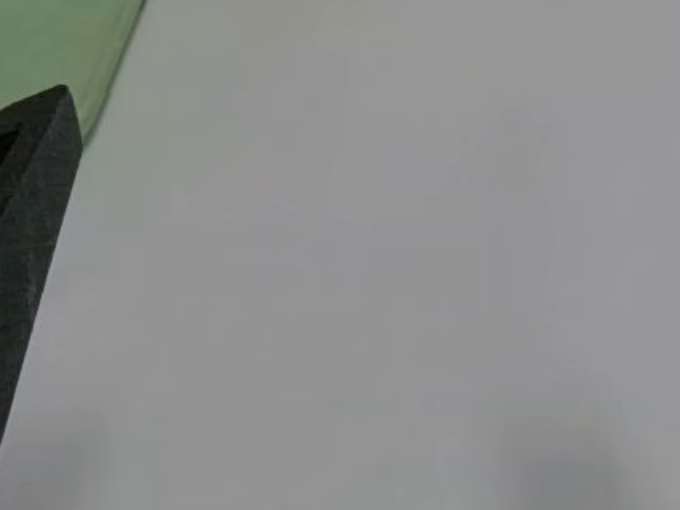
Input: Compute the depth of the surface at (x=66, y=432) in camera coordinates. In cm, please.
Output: around 22.4 cm
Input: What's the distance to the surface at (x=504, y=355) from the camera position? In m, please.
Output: around 0.235 m
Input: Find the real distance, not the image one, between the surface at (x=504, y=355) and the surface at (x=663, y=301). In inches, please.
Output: around 1.7 in
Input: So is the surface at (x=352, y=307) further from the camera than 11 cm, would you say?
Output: yes
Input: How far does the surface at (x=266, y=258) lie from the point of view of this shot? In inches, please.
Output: around 10.1 in
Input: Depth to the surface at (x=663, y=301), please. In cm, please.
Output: around 24.4 cm
